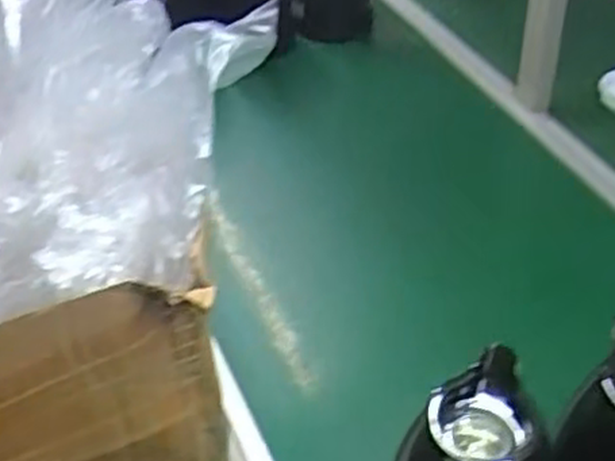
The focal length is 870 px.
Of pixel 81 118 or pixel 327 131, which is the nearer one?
pixel 81 118

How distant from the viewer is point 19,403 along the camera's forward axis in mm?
564

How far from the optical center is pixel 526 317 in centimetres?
112.9

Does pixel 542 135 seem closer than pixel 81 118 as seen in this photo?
No

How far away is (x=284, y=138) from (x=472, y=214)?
0.955 feet

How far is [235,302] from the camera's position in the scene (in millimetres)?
910

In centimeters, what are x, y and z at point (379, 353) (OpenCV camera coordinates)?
(10.5, 18.1, 127.3)

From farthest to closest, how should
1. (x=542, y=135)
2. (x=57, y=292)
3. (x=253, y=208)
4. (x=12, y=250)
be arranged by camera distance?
(x=253, y=208) → (x=542, y=135) → (x=12, y=250) → (x=57, y=292)

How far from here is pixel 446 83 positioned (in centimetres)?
123.2

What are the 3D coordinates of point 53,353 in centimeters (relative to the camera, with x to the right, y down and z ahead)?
(-16.0, 7.7, 55.6)

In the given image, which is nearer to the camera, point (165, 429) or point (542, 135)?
point (165, 429)

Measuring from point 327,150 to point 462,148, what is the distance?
7.68 inches

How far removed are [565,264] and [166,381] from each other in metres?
0.641

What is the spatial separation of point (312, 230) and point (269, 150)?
5.40 inches

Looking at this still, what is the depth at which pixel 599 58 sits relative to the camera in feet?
3.742

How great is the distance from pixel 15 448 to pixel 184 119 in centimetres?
24.5

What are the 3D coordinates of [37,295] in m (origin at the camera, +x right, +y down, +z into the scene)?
(-0.162, 0.039, 0.528)

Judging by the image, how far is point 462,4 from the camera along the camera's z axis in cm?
136.8

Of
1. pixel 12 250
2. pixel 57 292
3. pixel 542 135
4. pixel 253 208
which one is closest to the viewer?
pixel 57 292

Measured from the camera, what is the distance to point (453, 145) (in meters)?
1.237

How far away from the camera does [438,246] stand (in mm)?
1278

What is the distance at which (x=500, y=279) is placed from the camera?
1.191 metres

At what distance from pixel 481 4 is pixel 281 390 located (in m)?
0.731
